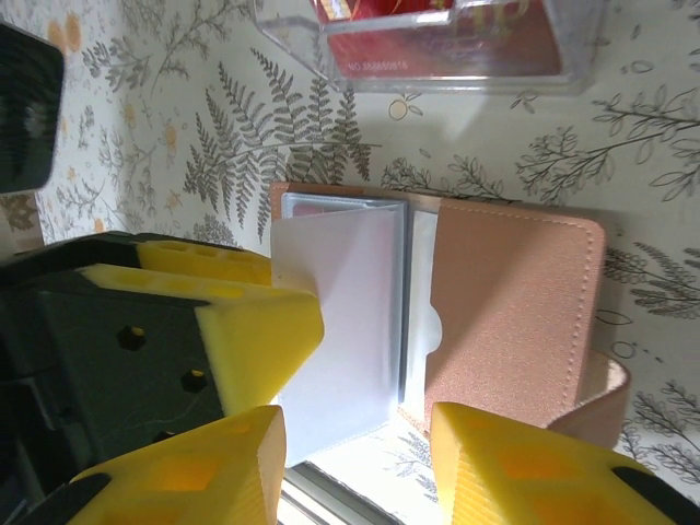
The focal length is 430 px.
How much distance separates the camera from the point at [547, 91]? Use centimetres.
roughly 13.7 cm
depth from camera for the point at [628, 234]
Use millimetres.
roughly 131 mm
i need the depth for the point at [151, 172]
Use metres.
roughly 0.312 m
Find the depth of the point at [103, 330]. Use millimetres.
roughly 98 mm
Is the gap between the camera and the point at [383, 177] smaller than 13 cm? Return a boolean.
false
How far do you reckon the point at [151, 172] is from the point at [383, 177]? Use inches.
roughly 8.2 in
